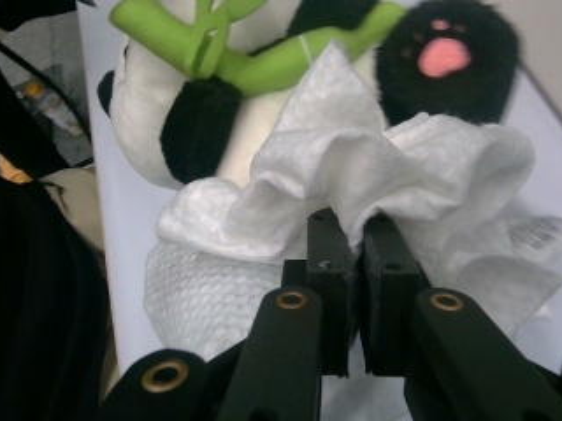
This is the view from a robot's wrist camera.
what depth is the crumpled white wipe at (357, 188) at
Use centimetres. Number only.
8.8

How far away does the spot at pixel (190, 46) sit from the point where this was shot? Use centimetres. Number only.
14.3

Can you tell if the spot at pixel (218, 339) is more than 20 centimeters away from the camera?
No

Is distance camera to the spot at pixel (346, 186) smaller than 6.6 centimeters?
No

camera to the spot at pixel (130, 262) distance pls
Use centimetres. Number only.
25.8

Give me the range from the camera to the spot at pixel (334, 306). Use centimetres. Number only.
7.5

